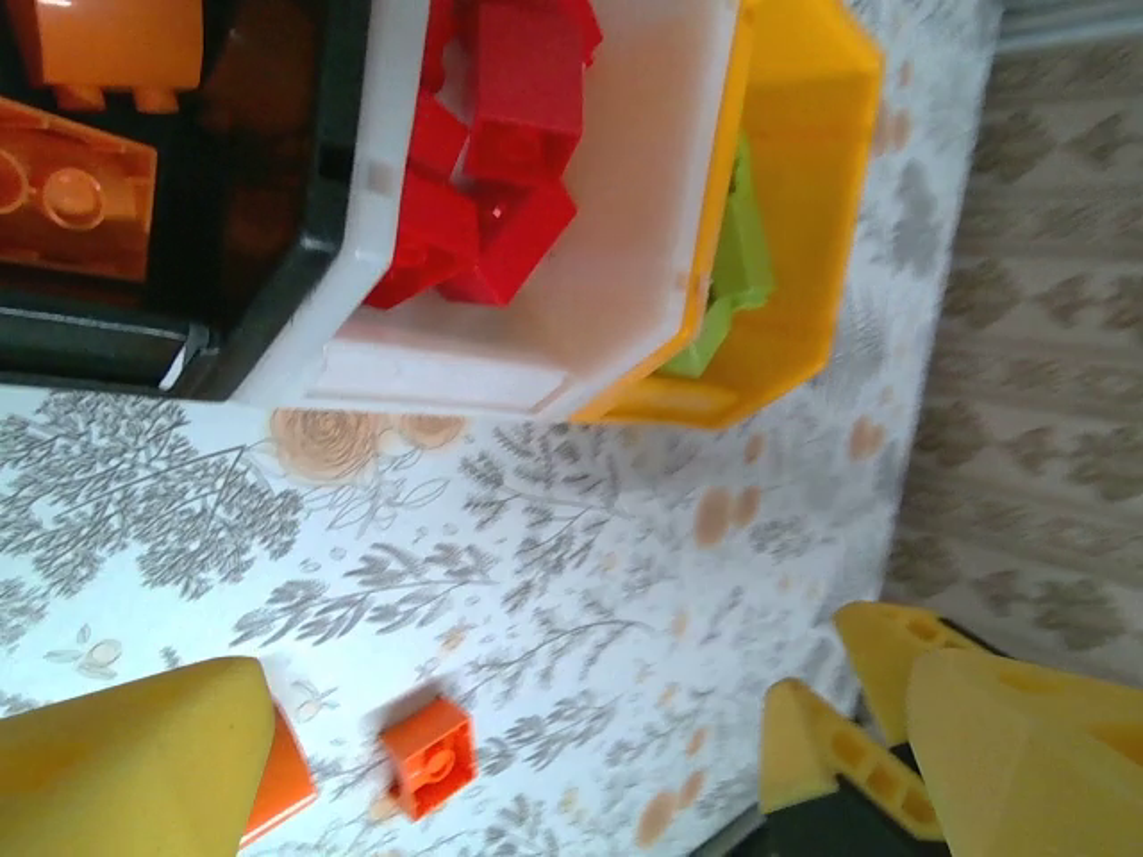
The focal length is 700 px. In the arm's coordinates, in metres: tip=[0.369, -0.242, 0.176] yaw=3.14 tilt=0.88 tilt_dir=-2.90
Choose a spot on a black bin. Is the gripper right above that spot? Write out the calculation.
Black bin: pixel (252, 304)
Where the gripper would land: (160, 462)
Offset right in the image ~ 0.004 m
Offset up in the image ~ 0.047 m
Image right, in the arm's axes = (cos(yaw), sin(yaw)) = (cos(3.14), sin(3.14)) = (-1.000, 0.002)
Image up, in the arm's axes = (-sin(yaw), cos(yaw)) = (-0.002, -1.000)
Move = offset right * image right + offset up * image up = 0.004 * (-1.000, 0.002) + 0.047 * (-0.002, -1.000) = (-0.004, -0.047) m
Goal = tip + move = (0.369, -0.242) + (-0.004, -0.047) = (0.365, -0.289) m
Distance to move = sqrt((-0.004)**2 + (-0.047)**2) = 0.047 m
Lined up (within 0.02 m)? 0.047 >= 0.02, so no
